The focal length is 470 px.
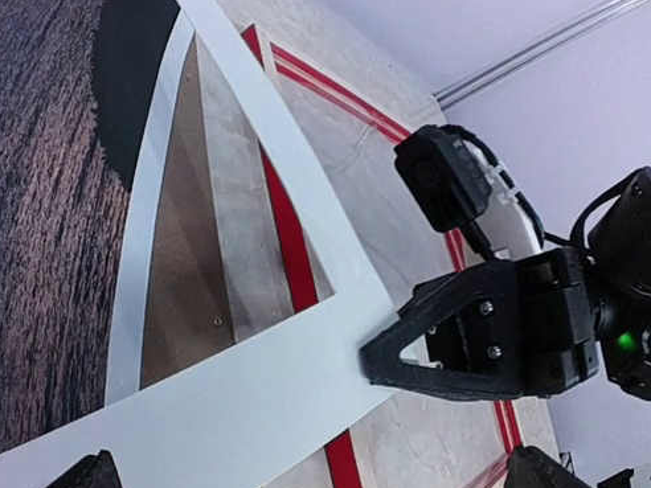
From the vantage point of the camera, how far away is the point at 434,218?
0.244 metres

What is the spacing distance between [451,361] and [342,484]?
0.106 meters

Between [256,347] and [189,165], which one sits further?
[189,165]

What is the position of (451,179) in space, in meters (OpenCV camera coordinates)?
(0.063, -0.032, 0.225)

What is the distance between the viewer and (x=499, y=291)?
0.207 meters

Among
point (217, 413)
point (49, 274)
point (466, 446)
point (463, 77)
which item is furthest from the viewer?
point (463, 77)

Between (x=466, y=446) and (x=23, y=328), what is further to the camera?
(x=466, y=446)

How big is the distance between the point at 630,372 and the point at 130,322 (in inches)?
11.59

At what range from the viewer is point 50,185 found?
0.605 feet

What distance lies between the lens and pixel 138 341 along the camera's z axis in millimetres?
191

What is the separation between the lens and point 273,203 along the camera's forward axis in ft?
1.034

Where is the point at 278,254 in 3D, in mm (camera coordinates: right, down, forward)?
(-30, 7, 301)

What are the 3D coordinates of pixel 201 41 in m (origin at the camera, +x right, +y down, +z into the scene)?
(-0.093, -0.155, 0.325)

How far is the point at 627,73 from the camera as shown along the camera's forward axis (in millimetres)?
706

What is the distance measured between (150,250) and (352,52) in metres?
0.471

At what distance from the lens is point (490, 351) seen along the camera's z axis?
0.201 meters

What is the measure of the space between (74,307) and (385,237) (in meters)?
0.309

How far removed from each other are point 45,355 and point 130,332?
0.042m

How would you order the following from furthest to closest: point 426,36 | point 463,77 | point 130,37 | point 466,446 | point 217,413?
point 463,77, point 426,36, point 466,446, point 130,37, point 217,413

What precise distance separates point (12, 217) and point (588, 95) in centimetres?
90.1

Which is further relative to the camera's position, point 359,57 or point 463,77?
point 463,77

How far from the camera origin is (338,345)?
0.185 meters

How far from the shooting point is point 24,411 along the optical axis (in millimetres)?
139
